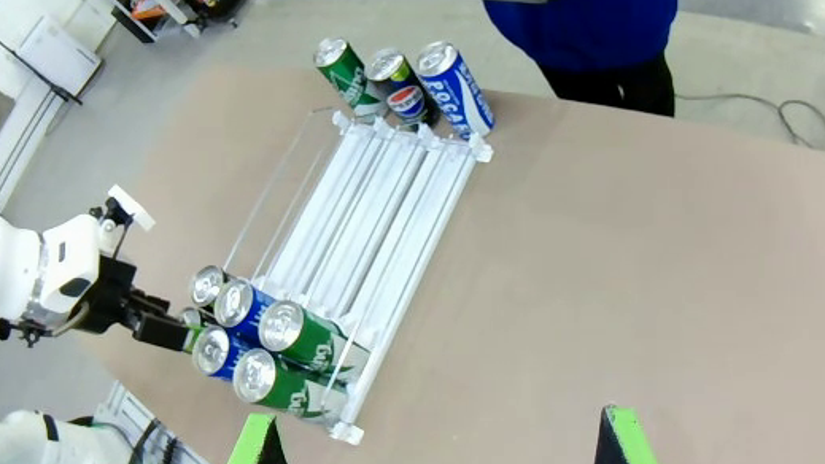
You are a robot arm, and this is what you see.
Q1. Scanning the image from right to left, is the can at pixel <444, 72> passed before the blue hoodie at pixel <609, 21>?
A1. no

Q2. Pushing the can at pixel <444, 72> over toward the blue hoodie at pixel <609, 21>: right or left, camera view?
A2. right

